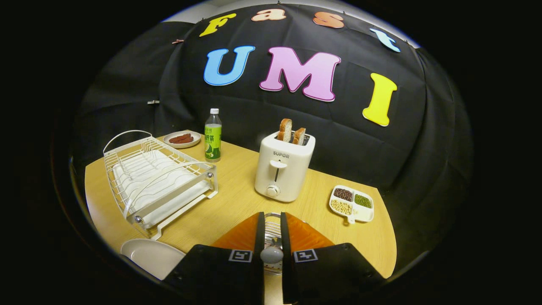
[INFO] distance camera to the white two-slot toaster: 0.307 meters
[INFO] direct distance the green-labelled bottle seen at (213, 135)–the spot at (305, 158): 0.304 meters
[INFO] smooth wood-grain desk in frame: true
